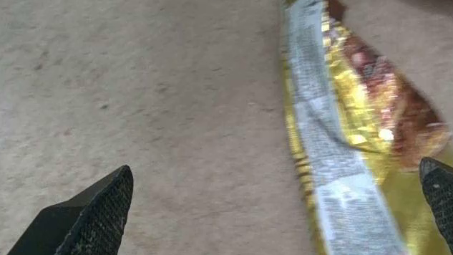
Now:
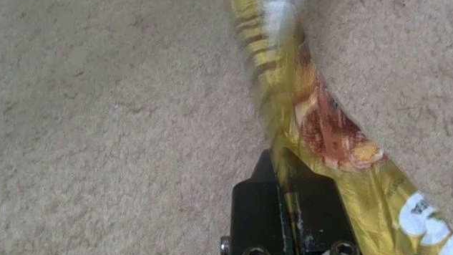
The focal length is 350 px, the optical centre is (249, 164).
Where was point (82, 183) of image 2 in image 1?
[231, 161]
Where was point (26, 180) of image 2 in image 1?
[186, 151]
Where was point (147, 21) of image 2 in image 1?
[271, 32]
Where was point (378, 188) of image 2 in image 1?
out of view
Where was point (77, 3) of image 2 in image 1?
[209, 5]
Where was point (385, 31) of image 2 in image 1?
out of view
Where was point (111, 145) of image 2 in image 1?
[251, 135]
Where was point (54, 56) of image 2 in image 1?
[195, 49]
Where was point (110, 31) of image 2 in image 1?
[240, 35]
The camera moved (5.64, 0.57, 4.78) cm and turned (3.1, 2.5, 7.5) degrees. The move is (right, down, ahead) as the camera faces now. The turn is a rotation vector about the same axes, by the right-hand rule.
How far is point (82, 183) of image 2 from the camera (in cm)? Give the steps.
Match in image 1: (231, 161)
Lens distortion: small, but non-square pixels can throw off triangulation
Estimated depth ≈ 15.6 cm
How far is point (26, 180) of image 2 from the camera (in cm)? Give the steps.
Match in image 1: (186, 151)
Lens distortion: small
Without the rotation = (186, 151) rotated by (-3.1, -2.5, -7.5) degrees = (170, 179)
Disparity in x = 170 − 26 = 144 px
Pixels from centre = 170 − 249 = -79 px
Depth = (focal length × move right − pixels from centre × move ahead) / disparity = (350 × 5.64 − (-79) × 4.78) / 144 = (1974 − (-377.62)) / 144 = 2351.62 / 144 = 16.3 cm
